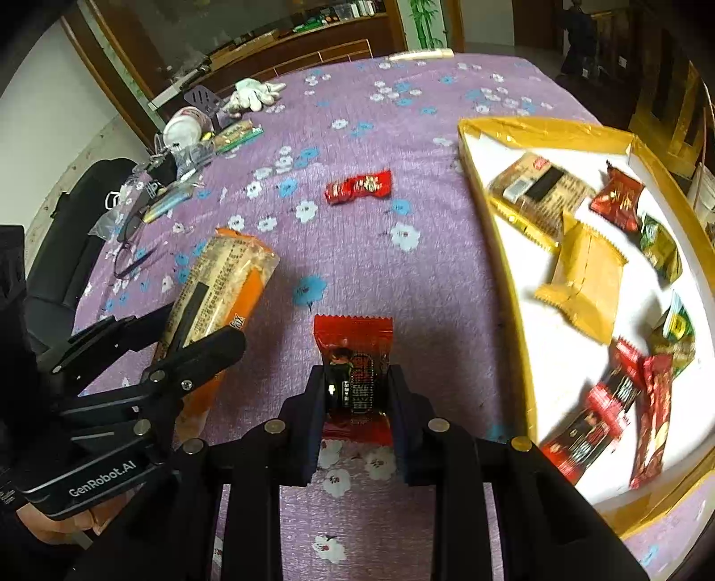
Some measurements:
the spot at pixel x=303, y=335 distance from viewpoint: 18.7 cm.
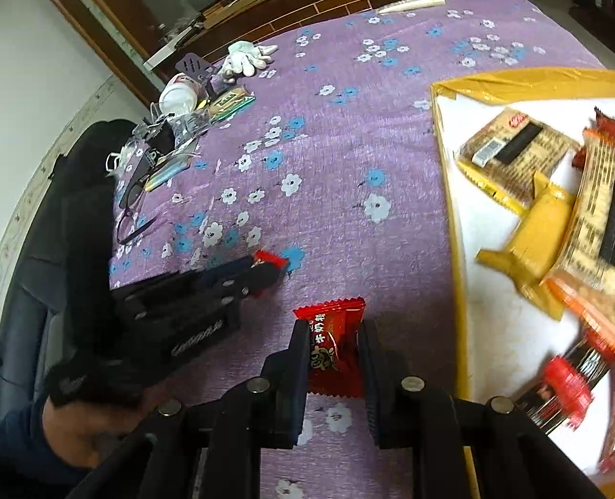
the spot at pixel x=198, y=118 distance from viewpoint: 44.2 cm.
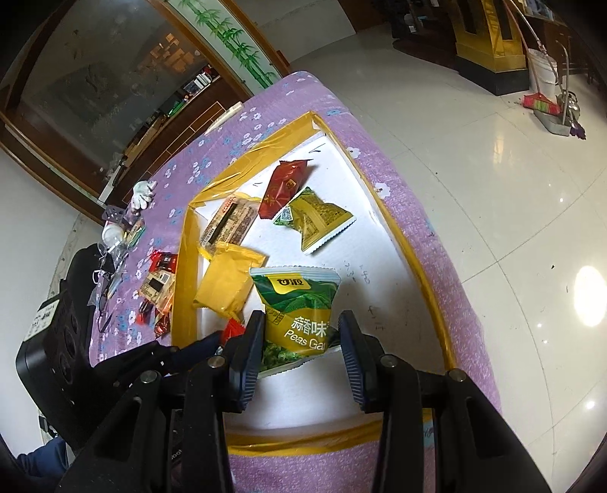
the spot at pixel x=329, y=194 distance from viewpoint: 23.0 cm.
